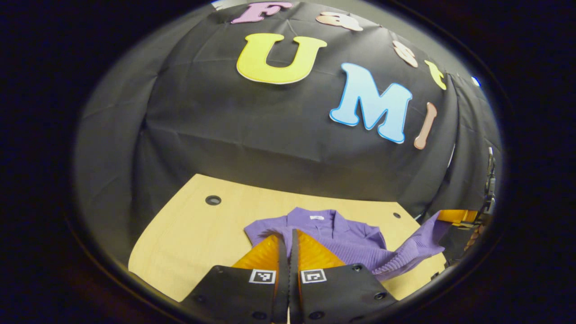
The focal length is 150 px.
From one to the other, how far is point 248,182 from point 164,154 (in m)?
0.510

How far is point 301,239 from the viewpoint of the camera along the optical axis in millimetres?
124

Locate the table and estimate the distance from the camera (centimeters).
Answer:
(194,234), 29.6 centimeters

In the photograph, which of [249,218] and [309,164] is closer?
[249,218]

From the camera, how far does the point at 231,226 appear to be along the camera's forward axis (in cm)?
37.5

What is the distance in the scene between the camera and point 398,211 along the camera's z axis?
0.621 m

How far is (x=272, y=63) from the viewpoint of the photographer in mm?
435

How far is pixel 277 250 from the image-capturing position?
4.05 inches

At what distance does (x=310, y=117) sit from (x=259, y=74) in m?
0.282

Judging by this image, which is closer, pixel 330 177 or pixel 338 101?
pixel 338 101

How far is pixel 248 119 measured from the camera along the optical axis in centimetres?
51.6

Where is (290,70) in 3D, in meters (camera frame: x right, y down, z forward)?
(0.012, -0.418, 0.444)

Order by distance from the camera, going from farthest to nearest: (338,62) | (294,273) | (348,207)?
(348,207), (338,62), (294,273)

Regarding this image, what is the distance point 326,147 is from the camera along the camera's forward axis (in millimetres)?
567

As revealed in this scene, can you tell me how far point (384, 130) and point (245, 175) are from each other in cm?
65.4

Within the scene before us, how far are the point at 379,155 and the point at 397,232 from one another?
42.2cm

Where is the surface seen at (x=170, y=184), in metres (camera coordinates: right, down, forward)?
(-0.698, 0.129, 0.646)

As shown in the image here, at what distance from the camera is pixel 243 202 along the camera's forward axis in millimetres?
500
